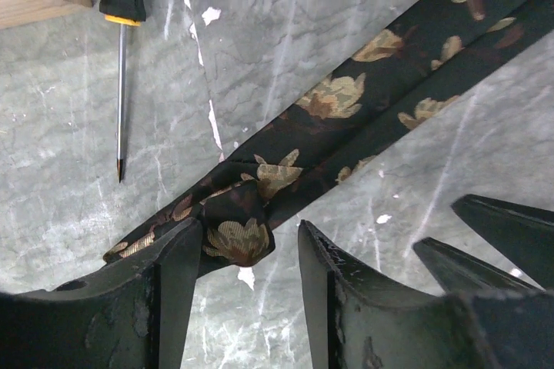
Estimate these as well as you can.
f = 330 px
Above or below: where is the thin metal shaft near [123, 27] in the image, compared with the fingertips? In the image, the thin metal shaft near [123, 27] is above the fingertips.
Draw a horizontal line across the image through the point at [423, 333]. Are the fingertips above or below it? In the image, the fingertips are above the point at [423, 333].
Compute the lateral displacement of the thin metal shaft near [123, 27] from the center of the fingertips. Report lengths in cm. Looks like 5.6 centimetres left.
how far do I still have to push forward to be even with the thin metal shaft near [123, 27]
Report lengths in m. Roughly 0.065 metres.
